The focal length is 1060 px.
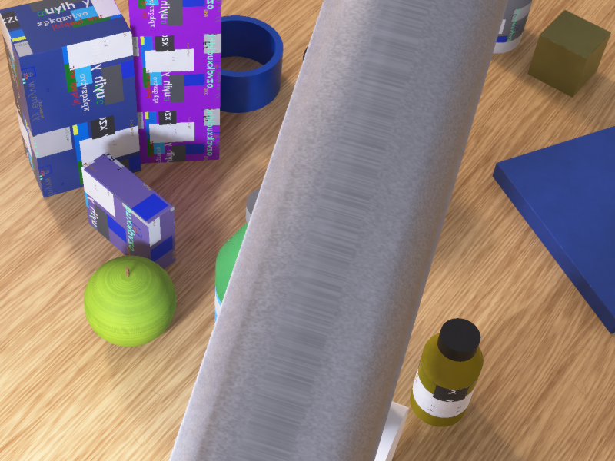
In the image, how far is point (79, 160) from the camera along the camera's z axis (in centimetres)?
94.4

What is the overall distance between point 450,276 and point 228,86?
0.283m

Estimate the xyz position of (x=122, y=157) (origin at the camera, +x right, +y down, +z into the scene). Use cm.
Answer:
(-16.8, -6.7, 96.5)

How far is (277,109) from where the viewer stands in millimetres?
1056

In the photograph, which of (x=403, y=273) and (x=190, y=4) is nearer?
(x=403, y=273)

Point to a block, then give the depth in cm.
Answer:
[568, 53], 106.7 cm

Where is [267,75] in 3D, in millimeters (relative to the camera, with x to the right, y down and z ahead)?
(-38, -150, 1027)

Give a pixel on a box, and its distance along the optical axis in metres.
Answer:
(128,211), 0.870 metres

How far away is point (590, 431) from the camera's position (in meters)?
0.849

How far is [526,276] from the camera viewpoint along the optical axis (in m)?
0.945

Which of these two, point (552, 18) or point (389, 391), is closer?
point (389, 391)

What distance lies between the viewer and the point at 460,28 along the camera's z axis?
32.2cm

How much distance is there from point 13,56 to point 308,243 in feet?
2.046

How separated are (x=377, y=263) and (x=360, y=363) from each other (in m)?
0.029

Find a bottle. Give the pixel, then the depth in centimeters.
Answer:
(447, 373), 78.8 centimeters

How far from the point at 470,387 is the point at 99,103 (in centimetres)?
39.0

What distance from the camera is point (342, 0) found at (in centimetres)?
32.9

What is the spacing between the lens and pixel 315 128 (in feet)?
1.032

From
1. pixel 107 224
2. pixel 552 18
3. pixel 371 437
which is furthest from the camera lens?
pixel 552 18

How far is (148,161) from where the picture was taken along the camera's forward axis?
3.263ft
